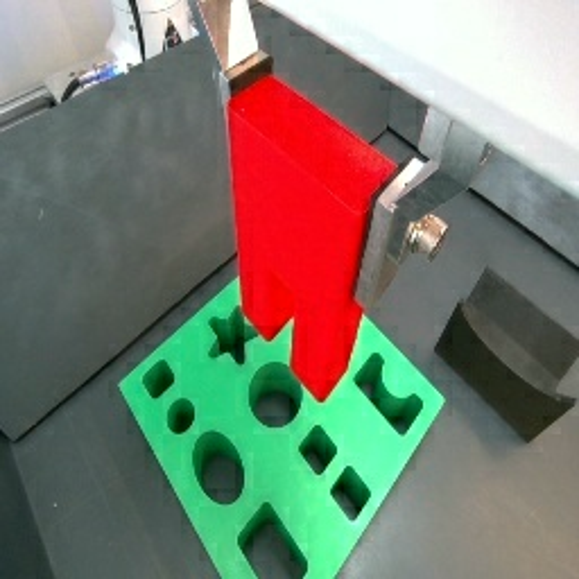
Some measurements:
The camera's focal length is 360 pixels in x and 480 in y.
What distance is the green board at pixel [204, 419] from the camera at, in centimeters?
Around 33.1 centimeters

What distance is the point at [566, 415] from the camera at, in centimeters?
Around 39.0 centimeters

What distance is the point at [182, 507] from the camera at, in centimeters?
Around 34.2 centimeters

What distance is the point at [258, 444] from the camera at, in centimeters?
Around 32.2 centimeters

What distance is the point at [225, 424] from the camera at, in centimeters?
Around 33.0 centimeters

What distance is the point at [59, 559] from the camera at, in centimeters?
Around 32.0 centimeters

